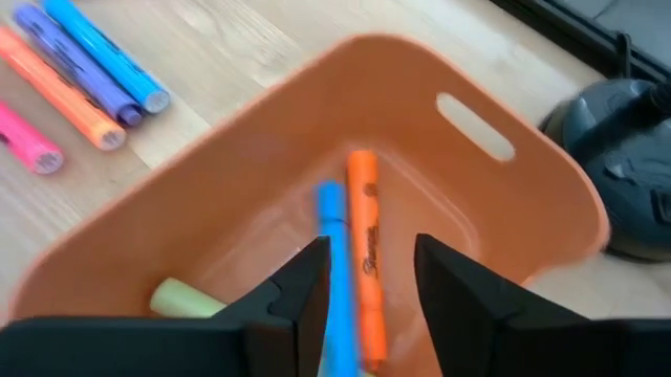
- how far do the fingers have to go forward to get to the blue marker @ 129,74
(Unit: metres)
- around 0.137 m
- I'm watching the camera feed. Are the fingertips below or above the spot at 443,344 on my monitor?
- above
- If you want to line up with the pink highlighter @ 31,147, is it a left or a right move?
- left
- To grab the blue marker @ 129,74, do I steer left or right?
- left
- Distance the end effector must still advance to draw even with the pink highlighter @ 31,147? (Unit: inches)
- around 3.8 in
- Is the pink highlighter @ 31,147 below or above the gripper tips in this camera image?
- above
